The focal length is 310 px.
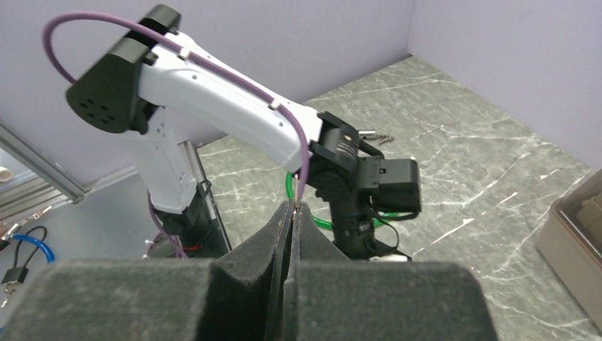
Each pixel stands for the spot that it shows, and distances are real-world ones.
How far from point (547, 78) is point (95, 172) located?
1049mm

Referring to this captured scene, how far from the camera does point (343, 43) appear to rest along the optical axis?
0.843m

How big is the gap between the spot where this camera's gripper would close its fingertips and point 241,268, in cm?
8.1

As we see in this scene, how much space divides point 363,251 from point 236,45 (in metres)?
0.552

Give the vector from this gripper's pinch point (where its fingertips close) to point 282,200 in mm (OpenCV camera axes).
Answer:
(-47, 49, 517)

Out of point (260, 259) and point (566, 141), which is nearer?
point (260, 259)

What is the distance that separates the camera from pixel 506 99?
725 mm

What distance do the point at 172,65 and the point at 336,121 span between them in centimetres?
18.2

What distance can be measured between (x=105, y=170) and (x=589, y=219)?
966 millimetres

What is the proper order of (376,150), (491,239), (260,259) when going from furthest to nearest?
(491,239) > (376,150) > (260,259)

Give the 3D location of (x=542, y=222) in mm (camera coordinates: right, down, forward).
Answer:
(431, 98, 556)

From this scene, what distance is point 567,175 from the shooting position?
1.991 feet

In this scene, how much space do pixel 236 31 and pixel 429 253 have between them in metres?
0.611

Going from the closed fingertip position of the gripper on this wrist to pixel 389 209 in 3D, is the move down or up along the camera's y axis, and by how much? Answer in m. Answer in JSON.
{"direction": "down", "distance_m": 0.031}

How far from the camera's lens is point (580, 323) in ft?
1.484

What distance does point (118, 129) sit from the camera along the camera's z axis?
12.93 inches

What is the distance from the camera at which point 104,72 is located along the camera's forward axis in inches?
10.76

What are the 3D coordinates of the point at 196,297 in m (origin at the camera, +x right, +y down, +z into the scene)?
(-0.011, 0.013, 0.031)

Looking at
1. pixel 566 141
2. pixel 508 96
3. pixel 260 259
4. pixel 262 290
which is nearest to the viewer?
pixel 262 290

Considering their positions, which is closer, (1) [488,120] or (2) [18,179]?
(1) [488,120]

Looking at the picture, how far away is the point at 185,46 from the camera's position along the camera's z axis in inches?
11.85

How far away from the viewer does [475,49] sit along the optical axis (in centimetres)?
74.4

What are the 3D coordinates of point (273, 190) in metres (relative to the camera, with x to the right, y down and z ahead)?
(-0.073, 0.048, 0.686)

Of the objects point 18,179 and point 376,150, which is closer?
point 376,150

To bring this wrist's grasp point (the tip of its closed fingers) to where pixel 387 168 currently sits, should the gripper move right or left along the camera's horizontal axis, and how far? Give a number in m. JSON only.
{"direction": "right", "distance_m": 0.103}

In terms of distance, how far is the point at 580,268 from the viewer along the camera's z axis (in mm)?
438

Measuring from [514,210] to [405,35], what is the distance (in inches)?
23.73
